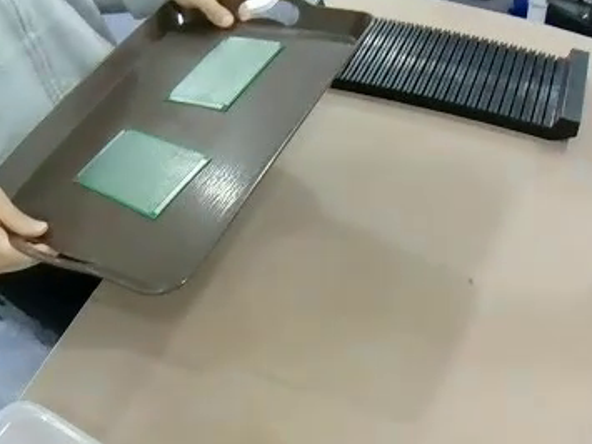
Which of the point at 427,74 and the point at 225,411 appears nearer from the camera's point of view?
the point at 225,411

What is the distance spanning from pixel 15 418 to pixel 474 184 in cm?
59.2

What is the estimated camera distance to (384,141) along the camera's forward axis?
803mm

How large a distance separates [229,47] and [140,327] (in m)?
0.330

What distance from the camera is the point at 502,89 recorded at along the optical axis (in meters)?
0.825

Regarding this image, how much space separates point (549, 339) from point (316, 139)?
0.403 m

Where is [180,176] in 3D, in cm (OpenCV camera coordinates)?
(-10.2, -4.2, 53.0)

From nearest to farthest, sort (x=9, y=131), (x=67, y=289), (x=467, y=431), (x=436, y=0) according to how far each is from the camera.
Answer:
(x=467, y=431)
(x=9, y=131)
(x=67, y=289)
(x=436, y=0)

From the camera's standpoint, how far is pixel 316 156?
0.799m

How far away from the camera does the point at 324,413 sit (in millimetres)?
576

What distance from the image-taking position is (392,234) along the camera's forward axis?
0.704 metres

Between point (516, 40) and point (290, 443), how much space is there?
2.366 ft

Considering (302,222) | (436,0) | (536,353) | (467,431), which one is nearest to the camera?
(467,431)

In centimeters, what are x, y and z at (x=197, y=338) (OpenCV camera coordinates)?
(-10.7, 12.6, 64.3)

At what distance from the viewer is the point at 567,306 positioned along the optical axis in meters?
0.622

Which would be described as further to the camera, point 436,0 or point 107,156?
point 436,0

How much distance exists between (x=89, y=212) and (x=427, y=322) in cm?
36.3

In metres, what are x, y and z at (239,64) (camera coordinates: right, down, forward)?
(-0.059, -0.168, 0.625)

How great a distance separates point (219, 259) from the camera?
708mm

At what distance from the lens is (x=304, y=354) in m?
0.619

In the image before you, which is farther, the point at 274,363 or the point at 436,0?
the point at 436,0

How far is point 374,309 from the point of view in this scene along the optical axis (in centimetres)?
64.5

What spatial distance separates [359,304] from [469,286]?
4.96 inches
